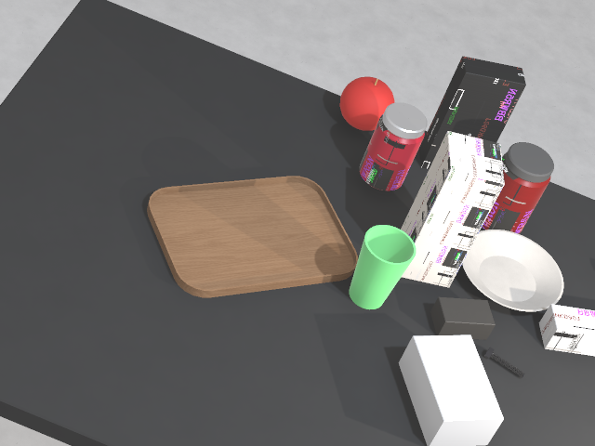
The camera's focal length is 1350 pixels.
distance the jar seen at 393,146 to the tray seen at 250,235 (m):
0.23
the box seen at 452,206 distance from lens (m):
1.64
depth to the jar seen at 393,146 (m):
1.78
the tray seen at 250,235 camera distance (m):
1.71
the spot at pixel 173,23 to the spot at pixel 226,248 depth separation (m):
1.56
